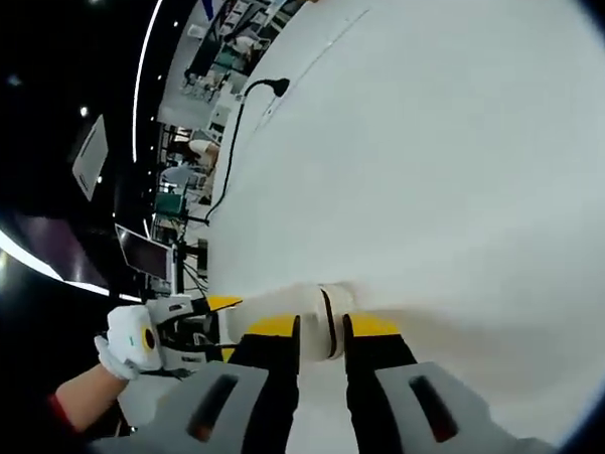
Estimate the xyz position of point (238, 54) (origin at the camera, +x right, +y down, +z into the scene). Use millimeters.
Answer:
(-1442, -3564, 3224)

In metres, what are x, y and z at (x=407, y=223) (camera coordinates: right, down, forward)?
(0.063, -0.002, 0.117)

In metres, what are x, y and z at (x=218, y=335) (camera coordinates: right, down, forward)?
(-0.214, 0.274, 0.458)

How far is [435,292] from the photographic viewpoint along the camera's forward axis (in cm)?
9.5

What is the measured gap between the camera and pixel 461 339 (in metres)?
0.07

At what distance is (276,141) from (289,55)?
0.877 ft

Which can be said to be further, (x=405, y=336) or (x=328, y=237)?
(x=328, y=237)

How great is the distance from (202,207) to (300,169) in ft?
7.37

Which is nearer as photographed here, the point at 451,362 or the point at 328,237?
the point at 451,362

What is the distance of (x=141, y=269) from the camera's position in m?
0.76

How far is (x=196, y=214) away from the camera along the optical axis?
206.1 cm

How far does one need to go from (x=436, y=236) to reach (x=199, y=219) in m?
1.97

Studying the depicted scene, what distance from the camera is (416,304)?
10.4 centimetres

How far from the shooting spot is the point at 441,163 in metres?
0.10

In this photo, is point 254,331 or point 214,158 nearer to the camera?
point 254,331

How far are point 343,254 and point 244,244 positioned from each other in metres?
0.23

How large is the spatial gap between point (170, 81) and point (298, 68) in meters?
6.30

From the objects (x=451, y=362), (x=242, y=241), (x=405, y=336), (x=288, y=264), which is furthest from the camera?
(x=242, y=241)

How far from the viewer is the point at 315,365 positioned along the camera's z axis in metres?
0.16

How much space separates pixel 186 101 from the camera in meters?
4.39

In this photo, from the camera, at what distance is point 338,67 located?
201 millimetres

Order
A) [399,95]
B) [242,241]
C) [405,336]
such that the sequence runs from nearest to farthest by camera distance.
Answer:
[405,336], [399,95], [242,241]

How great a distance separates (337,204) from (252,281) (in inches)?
7.64
